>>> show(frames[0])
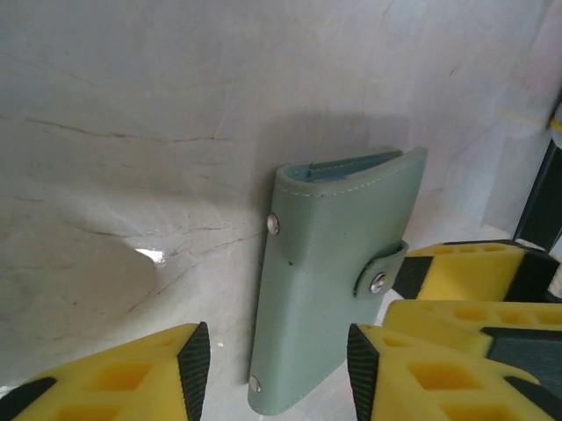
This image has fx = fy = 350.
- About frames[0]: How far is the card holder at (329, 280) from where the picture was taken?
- 4.7 in.
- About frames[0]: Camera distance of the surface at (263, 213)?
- 4.3 in.
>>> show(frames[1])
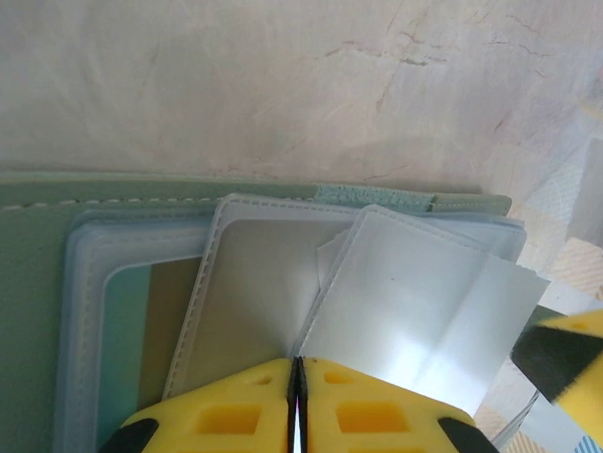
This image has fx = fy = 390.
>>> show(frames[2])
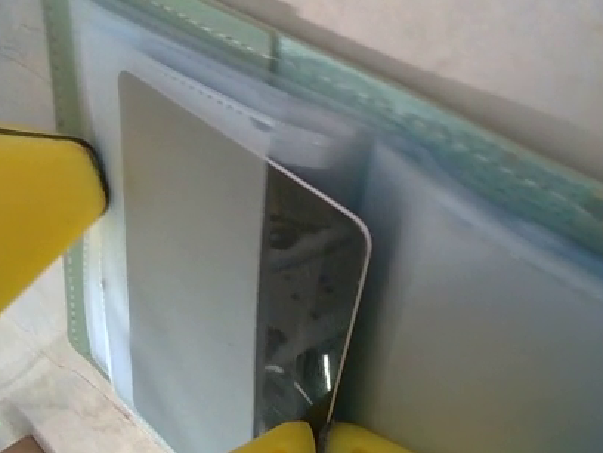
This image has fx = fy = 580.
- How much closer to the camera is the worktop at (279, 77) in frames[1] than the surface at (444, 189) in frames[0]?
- 5.7 in.
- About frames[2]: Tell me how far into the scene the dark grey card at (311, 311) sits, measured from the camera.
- 3.6 in.
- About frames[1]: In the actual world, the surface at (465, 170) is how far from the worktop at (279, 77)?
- 3.3 in.
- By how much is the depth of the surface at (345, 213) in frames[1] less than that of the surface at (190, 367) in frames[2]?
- 1.4 in.
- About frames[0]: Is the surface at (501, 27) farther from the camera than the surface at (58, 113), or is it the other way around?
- The surface at (501, 27).
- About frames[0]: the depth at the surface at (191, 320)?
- 4.3 in.
